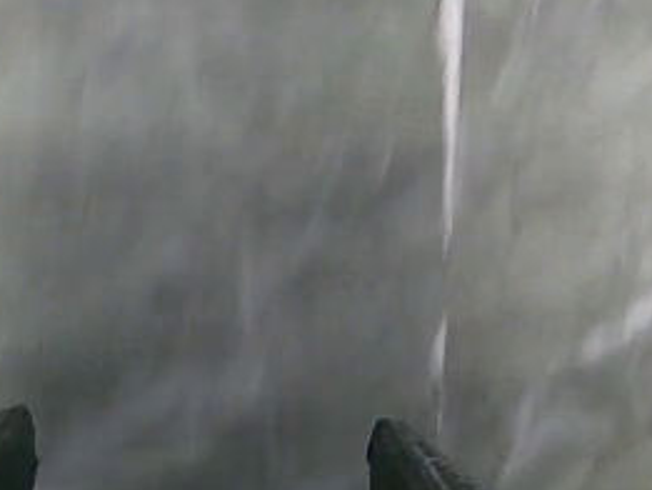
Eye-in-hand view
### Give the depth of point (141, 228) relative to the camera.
15.3cm

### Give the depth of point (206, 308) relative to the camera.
16.0cm

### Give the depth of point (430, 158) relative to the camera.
16.6cm

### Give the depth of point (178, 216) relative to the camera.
15.4cm

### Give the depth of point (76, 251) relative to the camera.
15.0cm

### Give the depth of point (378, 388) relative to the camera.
17.6cm

